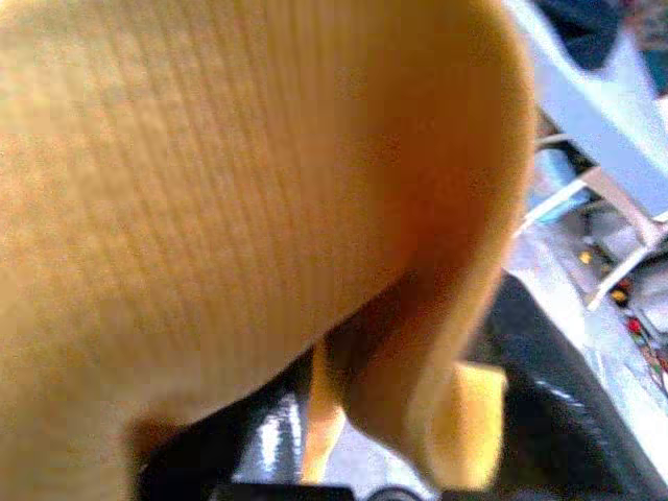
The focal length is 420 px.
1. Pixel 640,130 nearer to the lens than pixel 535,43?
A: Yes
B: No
B
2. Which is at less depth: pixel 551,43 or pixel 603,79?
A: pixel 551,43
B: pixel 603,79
A
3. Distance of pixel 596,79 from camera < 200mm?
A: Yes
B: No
B
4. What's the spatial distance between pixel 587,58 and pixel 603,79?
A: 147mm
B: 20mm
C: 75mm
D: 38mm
C
